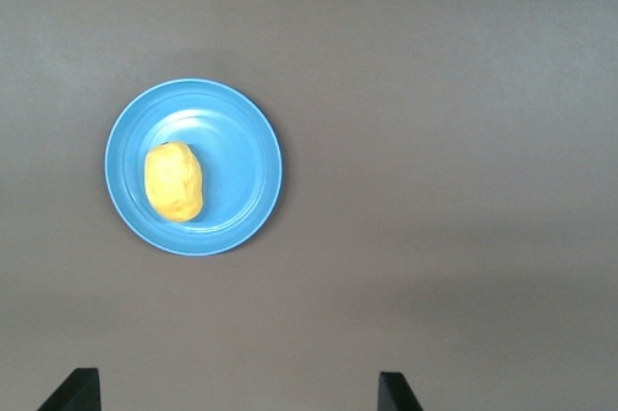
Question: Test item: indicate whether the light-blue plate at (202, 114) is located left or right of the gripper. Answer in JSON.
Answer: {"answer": "left"}

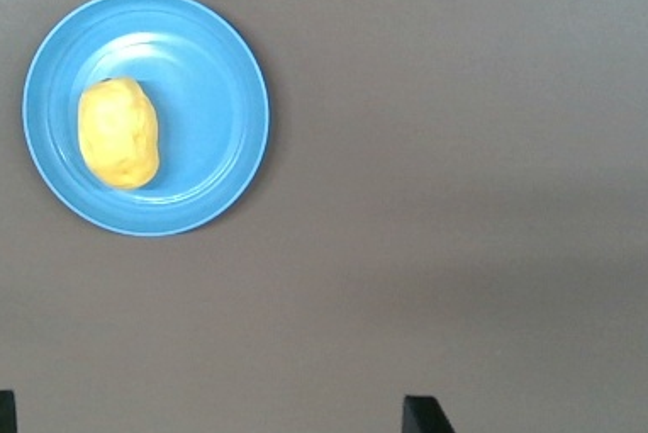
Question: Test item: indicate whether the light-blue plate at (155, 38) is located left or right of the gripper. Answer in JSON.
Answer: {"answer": "left"}

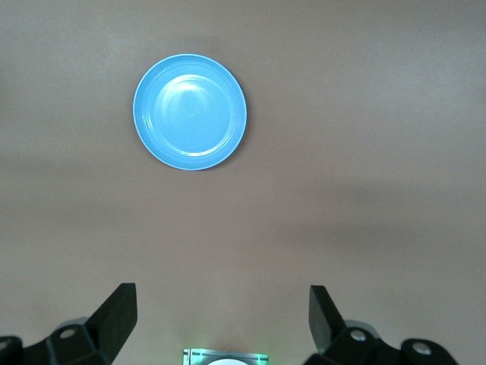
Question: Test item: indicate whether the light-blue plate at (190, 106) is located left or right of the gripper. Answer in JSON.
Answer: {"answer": "left"}

